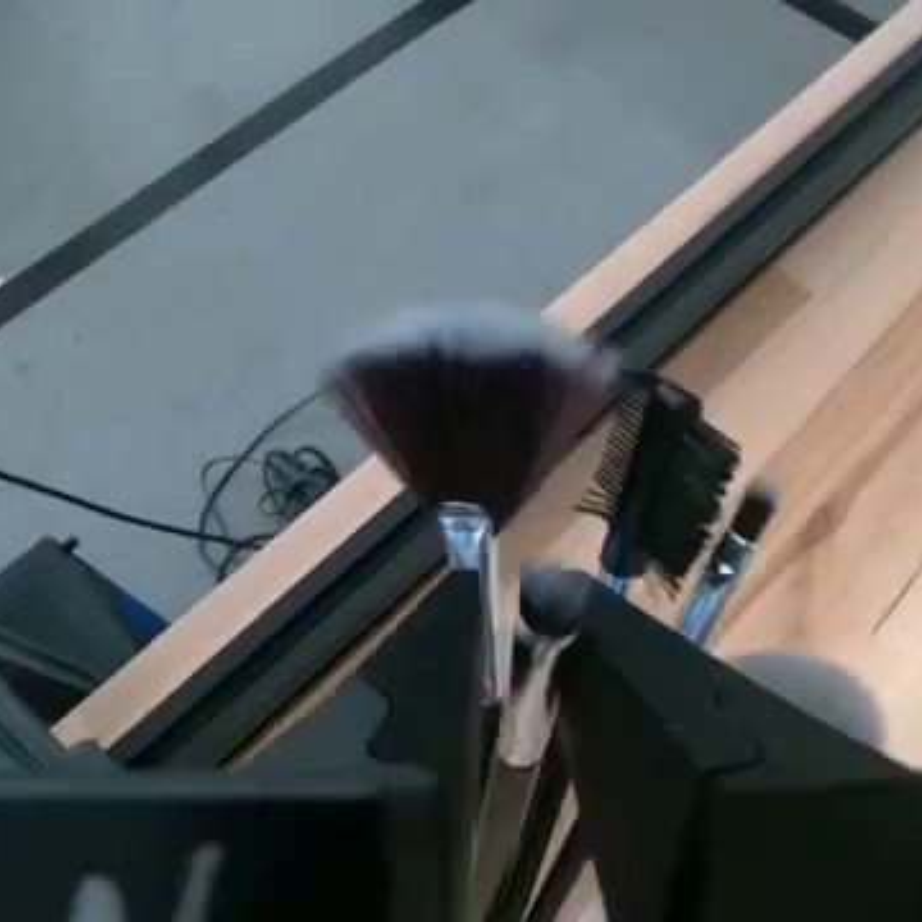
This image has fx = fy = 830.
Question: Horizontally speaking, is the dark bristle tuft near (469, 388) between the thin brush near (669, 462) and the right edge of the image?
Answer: no

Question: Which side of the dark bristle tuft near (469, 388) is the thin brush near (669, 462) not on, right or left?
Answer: left

